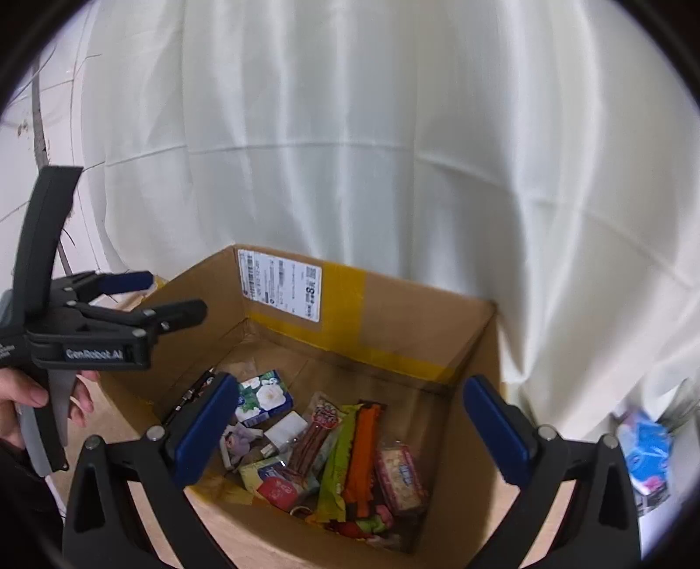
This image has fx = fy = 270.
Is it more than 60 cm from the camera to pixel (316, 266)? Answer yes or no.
no
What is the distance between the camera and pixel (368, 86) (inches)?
8.6
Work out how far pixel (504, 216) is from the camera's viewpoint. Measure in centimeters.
19.6
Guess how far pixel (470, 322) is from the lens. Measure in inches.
11.3
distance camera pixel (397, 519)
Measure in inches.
8.2
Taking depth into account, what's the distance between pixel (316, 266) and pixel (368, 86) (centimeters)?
22.3
